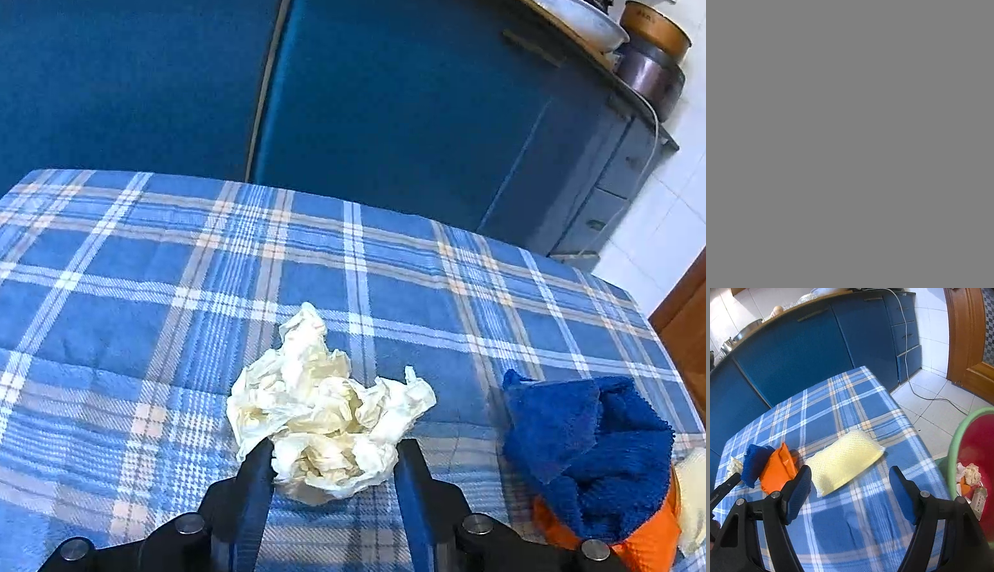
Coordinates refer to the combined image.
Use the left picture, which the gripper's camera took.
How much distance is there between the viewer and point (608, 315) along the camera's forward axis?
0.29 meters

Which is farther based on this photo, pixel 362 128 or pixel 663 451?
pixel 362 128

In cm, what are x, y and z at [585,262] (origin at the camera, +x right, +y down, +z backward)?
(77.8, -10.7, -117.3)

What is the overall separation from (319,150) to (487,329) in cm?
33.6

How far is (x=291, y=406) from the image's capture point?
0.356 feet

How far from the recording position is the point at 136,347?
0.482ft

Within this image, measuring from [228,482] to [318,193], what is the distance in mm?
461

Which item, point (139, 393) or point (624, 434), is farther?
point (139, 393)

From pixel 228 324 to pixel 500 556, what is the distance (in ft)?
0.47

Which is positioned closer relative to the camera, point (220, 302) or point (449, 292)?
point (220, 302)

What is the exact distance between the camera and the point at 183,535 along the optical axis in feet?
0.21

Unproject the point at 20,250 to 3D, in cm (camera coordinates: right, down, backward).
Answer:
(-18.7, -2.9, -16.7)

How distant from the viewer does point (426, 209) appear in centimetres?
64.2

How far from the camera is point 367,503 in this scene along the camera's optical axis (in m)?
0.12

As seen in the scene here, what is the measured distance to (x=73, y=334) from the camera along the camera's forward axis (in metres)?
0.14

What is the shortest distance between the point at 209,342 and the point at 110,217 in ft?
0.38

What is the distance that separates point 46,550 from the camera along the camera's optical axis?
0.08 m
